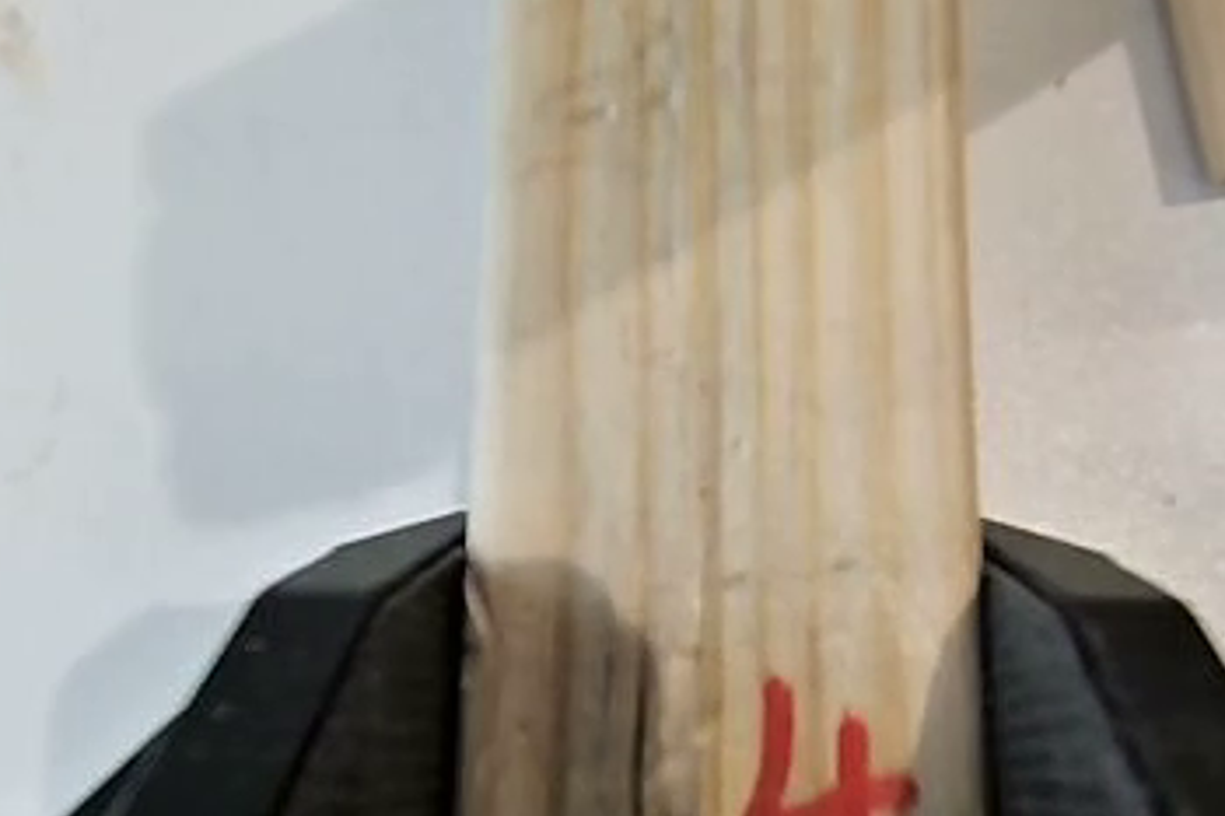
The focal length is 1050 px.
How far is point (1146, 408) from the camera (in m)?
0.118
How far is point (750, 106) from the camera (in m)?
0.090
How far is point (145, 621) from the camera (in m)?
0.113
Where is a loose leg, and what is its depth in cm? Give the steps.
Location: (719, 134)
Edges: (474, 486), (974, 486)
Size in the image = 974 − 474 = 500 px
Real size ≈ 4.0 cm
Depth = focal length × real size ÷ size in the image = 1050 × 4.0 ÷ 500 = 8.4 cm
